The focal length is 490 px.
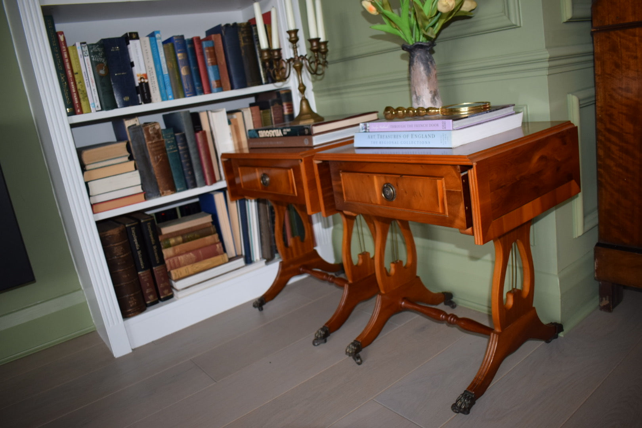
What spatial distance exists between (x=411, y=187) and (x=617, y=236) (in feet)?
2.40

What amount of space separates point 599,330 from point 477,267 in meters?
0.37

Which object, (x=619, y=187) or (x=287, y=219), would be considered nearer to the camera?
(x=619, y=187)

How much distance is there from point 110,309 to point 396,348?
971 mm

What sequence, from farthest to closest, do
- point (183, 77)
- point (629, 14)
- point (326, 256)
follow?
1. point (326, 256)
2. point (183, 77)
3. point (629, 14)

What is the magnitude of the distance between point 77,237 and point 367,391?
3.54 feet

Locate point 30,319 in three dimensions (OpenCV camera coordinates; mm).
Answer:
(-1097, 397, 1863)

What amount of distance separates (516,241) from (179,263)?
1195mm

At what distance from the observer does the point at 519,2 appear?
1.22m

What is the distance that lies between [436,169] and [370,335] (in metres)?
0.64

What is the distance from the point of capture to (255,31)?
74.2 inches

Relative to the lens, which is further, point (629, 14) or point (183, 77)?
point (183, 77)

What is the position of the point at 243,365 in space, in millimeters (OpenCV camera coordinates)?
(-238, 465, 1521)

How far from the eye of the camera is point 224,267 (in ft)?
6.34

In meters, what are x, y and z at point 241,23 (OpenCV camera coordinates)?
(-0.30, -0.73, 1.88)

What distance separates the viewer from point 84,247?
162 centimetres

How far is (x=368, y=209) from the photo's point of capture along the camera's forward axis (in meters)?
1.27

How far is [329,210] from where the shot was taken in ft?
4.63

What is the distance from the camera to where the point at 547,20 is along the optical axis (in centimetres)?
121

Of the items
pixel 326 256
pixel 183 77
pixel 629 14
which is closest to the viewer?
pixel 629 14

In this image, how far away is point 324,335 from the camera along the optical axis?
1562 mm

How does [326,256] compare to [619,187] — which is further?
[326,256]

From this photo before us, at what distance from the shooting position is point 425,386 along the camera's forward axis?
1.27 meters
